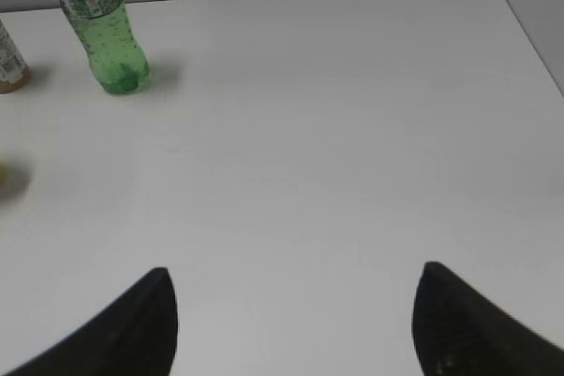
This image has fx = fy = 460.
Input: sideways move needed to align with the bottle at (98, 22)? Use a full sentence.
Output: The lateral offset of the bottle at (98, 22) from the gripper fingertips is 0.185 metres to the left.
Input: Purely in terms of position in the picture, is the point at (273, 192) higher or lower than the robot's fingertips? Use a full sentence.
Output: In the picture, the point at (273, 192) appears higher than the robot's fingertips.
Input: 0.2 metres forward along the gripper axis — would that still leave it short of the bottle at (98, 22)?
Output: yep
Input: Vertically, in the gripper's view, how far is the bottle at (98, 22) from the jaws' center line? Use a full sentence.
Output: To bring the jaws onto the bottle at (98, 22) vertically in the wrist view, the gripper should travel 0.051 metres up.
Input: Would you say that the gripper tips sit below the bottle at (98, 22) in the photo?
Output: Yep.
